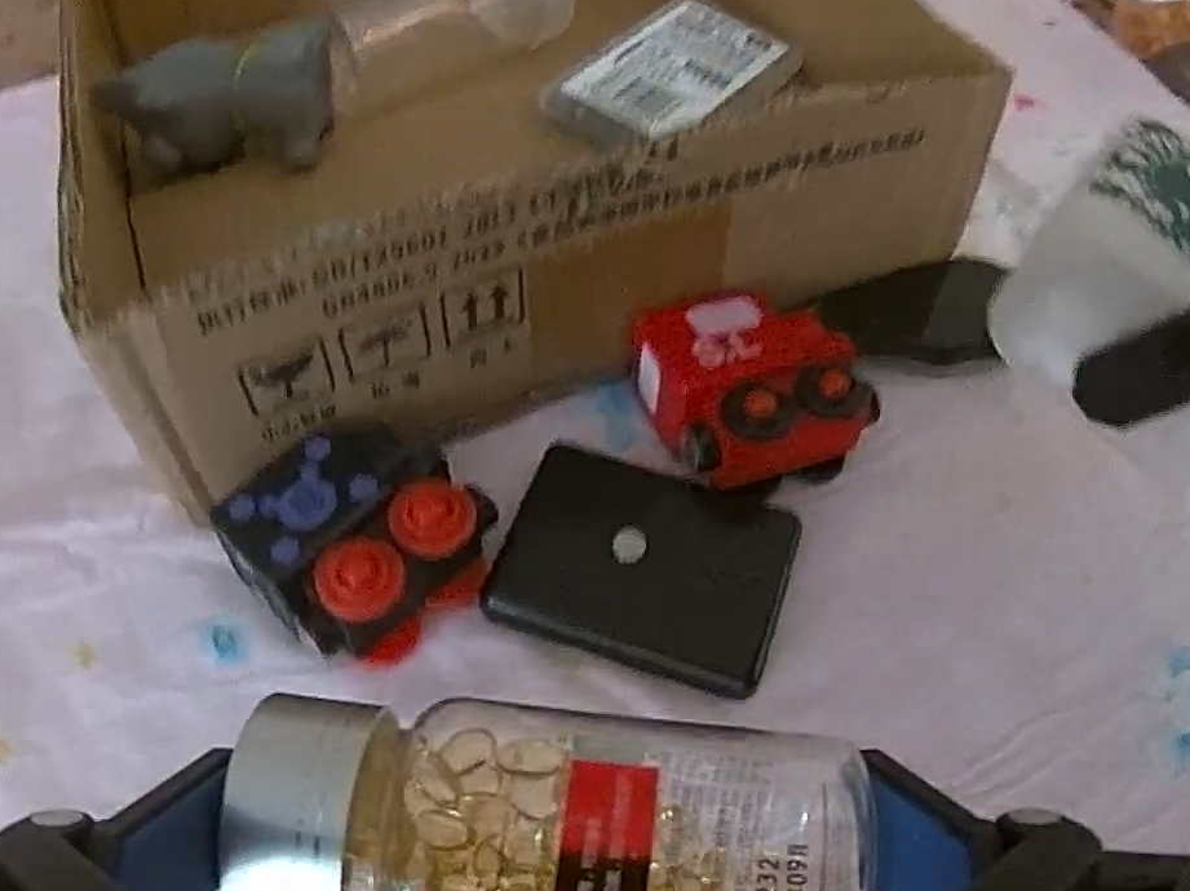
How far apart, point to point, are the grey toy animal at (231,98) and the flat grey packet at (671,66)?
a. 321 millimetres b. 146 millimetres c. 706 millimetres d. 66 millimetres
b.

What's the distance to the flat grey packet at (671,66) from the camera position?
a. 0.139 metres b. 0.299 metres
b.

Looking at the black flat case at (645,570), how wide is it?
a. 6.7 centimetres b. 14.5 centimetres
a.

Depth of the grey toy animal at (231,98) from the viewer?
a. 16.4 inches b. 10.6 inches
b.

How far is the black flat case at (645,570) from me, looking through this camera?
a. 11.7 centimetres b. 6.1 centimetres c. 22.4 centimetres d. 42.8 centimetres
c.

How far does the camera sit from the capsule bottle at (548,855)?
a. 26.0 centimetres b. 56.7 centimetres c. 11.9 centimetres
c.

